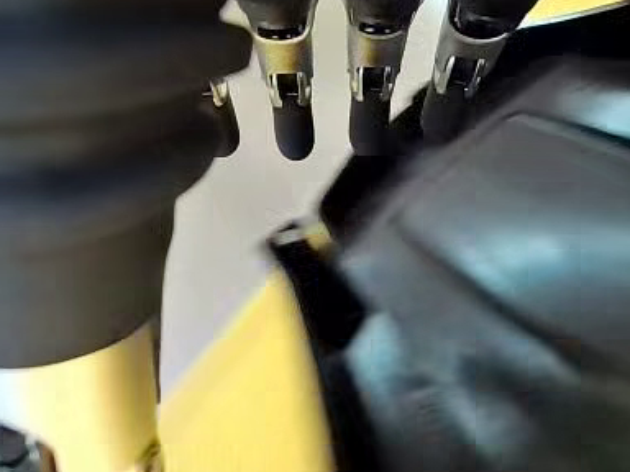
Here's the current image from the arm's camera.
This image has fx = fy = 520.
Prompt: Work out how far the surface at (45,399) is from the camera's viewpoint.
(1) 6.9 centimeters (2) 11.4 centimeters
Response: (1)

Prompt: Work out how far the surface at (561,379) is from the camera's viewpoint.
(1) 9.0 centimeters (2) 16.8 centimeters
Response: (2)

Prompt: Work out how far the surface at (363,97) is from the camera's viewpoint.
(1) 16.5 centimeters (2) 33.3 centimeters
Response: (1)

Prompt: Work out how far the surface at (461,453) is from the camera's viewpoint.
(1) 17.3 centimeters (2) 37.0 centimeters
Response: (1)

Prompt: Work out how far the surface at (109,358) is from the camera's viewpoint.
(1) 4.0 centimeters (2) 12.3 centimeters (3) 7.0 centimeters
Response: (3)

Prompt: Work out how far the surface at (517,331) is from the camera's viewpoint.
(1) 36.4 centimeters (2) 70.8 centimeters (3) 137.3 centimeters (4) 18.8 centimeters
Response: (4)

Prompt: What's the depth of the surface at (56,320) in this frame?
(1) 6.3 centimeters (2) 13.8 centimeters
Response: (1)

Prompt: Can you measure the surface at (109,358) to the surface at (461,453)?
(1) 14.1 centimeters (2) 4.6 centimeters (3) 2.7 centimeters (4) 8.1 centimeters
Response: (1)

